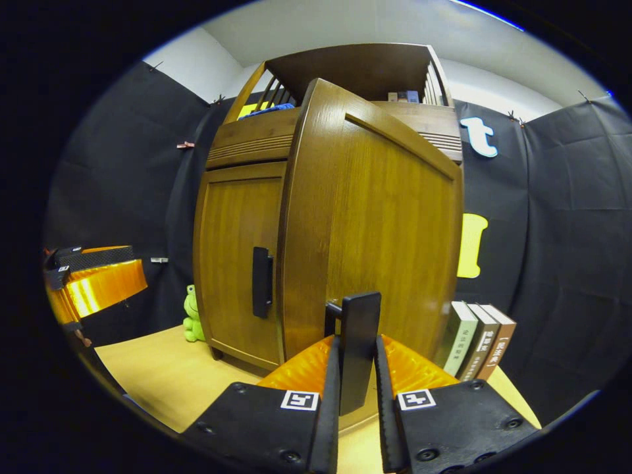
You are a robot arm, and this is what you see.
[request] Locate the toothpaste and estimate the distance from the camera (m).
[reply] not visible
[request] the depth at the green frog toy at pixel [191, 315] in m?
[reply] 0.578 meters
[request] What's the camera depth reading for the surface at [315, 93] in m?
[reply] 0.112 meters
